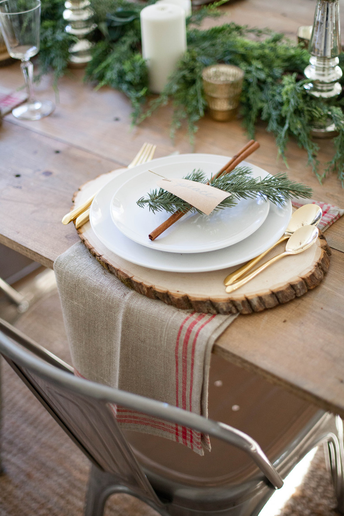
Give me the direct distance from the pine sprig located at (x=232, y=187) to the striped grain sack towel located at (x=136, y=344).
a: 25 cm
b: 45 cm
a
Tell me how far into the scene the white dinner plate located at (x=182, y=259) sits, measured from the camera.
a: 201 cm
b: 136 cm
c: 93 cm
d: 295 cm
c
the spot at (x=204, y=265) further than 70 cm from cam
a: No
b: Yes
b
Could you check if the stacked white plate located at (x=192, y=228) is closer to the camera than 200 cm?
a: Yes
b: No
a
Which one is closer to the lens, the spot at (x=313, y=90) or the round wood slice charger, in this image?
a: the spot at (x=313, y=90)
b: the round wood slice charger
b
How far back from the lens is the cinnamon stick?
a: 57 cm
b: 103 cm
b
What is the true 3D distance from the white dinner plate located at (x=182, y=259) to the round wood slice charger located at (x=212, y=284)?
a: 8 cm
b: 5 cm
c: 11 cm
b
